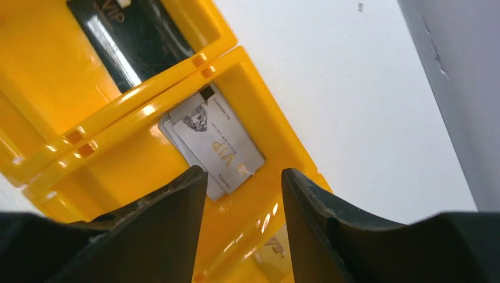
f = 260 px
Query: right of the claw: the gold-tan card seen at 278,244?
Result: Yes.
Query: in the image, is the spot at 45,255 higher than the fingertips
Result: No.
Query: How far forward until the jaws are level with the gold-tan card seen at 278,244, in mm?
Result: Roughly 9 mm.
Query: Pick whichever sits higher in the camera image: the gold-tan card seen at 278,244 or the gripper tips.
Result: The gripper tips.
